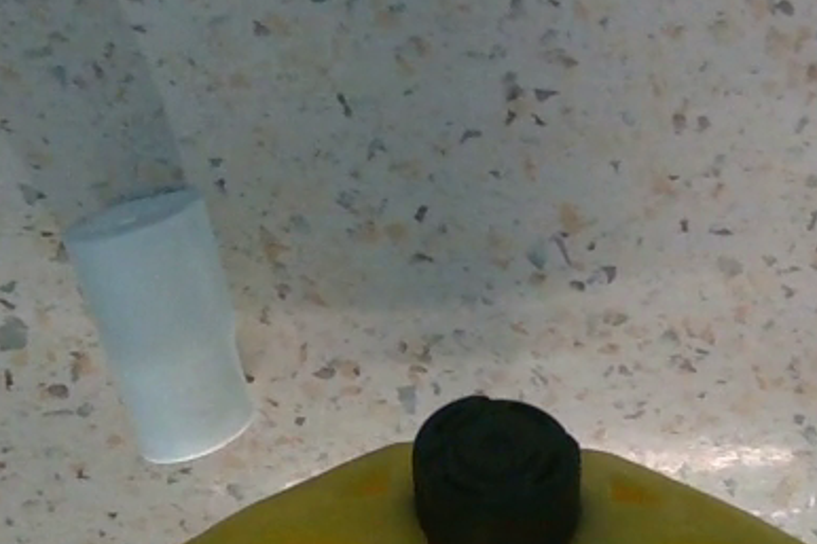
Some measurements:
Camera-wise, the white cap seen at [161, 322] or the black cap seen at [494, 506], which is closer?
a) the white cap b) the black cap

b)

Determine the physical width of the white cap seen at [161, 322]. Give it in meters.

0.017 m

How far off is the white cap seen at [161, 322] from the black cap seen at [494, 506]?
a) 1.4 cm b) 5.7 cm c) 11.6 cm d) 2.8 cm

b)

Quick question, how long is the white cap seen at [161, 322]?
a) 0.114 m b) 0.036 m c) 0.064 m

b)

